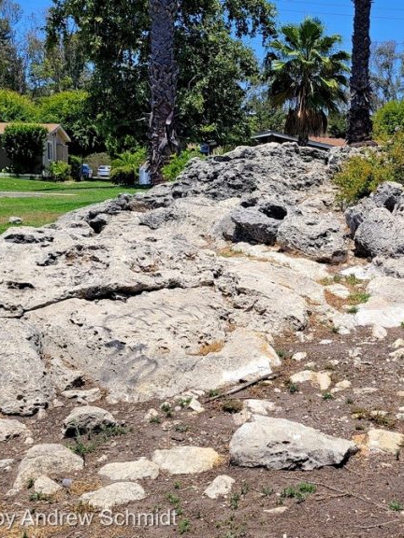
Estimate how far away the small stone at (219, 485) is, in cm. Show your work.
Edge pixels: (229, 476), (210, 498)
Physical size: about 15.6 cm
Apparent size = sqrt((229 - 210)^2 + (498 - 476)^2) = 29 px
Focal length: about 700 px
Distance = focal length * physical size / apparent size = 700 * 15.6 / 29 = 376.6 cm
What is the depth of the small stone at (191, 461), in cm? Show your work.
Edge pixels: (151, 459), (222, 459)
Physical size: about 40.2 cm
Apparent size = 222 - 151 = 71 px
Distance = focal length * physical size / apparent size = 700 * 40.2 / 71 = 396.3 cm
